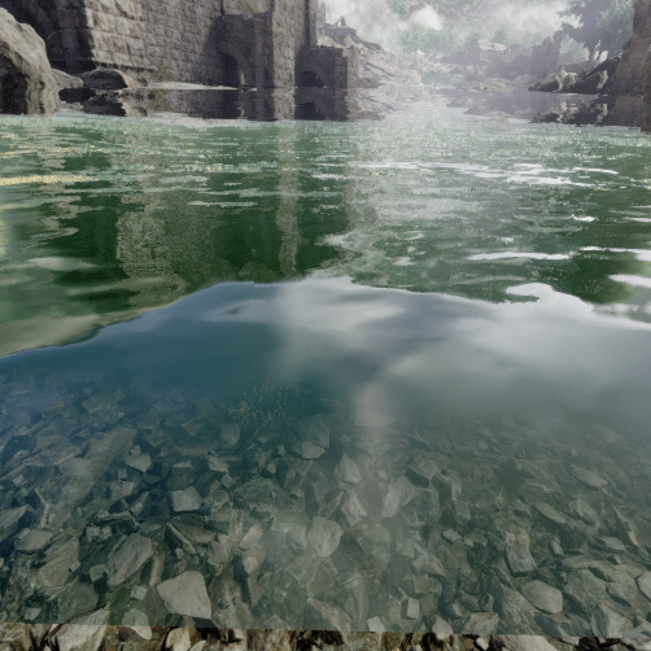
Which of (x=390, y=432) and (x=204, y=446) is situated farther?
(x=390, y=432)

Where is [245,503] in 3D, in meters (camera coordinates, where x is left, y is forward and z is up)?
(0.35, 1.92, -0.79)

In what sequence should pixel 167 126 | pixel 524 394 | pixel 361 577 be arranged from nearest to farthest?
1. pixel 361 577
2. pixel 524 394
3. pixel 167 126

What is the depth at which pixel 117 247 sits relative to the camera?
424 centimetres

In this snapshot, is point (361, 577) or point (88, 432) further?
point (88, 432)

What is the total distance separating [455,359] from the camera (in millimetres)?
3004

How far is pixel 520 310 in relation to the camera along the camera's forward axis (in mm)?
3793

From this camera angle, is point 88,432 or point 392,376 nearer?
point 88,432

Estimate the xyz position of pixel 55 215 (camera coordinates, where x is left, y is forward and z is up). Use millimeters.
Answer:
(3066, 4821, 1263)

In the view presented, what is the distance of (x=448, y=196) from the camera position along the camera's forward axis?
8122 mm

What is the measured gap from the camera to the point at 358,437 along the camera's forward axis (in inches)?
89.2

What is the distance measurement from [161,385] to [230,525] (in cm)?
107

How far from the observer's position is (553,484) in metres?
2.06

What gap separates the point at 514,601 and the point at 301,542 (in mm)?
836

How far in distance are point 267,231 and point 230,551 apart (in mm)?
4164

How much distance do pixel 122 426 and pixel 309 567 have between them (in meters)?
1.24

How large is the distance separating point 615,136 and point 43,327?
45.9 feet

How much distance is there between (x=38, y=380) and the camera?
2526mm

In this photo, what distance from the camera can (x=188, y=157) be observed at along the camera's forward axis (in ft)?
26.9

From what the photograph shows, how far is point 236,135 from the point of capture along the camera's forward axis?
10269 millimetres

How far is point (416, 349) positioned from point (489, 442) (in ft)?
3.15

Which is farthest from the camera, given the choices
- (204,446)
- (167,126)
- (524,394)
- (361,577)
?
(167,126)

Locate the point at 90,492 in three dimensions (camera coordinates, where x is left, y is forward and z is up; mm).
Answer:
(1032, 1928, -728)
